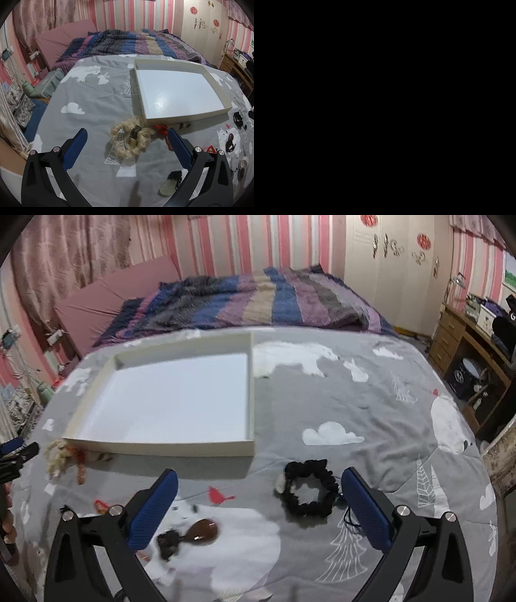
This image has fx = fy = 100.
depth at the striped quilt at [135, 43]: 1.199 m
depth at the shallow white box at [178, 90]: 0.267 m
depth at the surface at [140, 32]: 1.886 m
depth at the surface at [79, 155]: 0.157 m
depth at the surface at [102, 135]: 0.187 m
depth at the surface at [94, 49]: 1.107 m
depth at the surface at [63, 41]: 1.135 m
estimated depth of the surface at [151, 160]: 0.154 m
